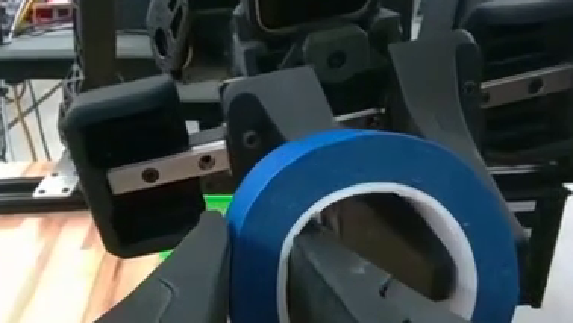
which of the spot at pixel 366,266 and the spot at pixel 84,156 does the camera see from farther away
spot at pixel 84,156
Where along the depth axis is the spot at pixel 525,194, counting from the camera, in millimeters? Just the number.
680
Give me the range from the camera to the spot at pixel 243,285. Use millimeters. Just the number.
97
In the actual world, the spot at pixel 84,156 is how far from the spot at pixel 366,266, in millimeters? Just the number.
126
